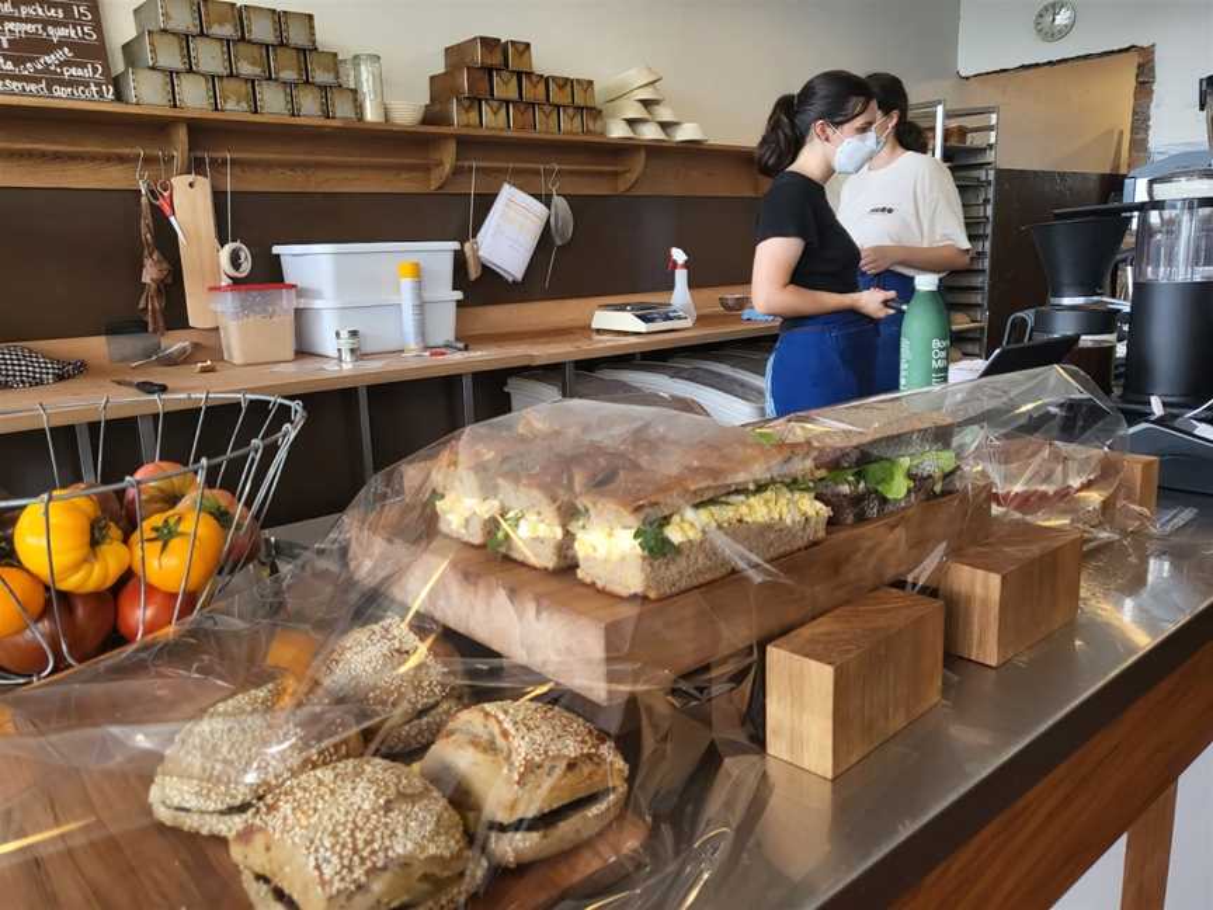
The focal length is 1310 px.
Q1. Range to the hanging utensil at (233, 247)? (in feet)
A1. 10.1 ft.

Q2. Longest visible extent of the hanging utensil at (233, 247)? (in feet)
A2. 1.0 ft.

